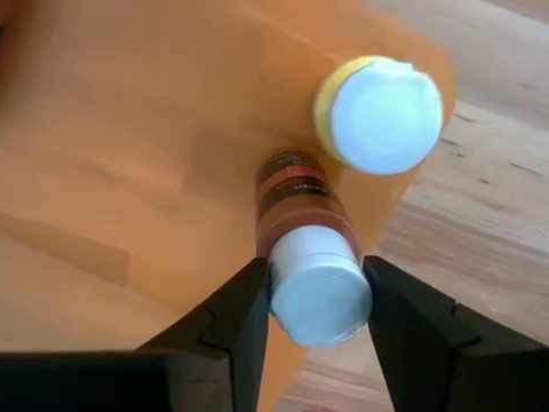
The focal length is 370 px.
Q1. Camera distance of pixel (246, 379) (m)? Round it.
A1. Close to 0.07 metres.

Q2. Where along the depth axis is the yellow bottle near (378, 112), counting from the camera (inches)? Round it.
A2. It's about 3 inches away.

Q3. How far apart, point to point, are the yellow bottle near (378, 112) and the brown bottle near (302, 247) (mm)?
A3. It's about 42 millimetres.

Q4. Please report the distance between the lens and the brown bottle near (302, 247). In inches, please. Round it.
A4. Estimated at 4 inches.

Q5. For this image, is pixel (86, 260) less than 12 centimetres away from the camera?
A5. no

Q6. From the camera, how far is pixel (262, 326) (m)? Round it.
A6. 0.09 metres from the camera.

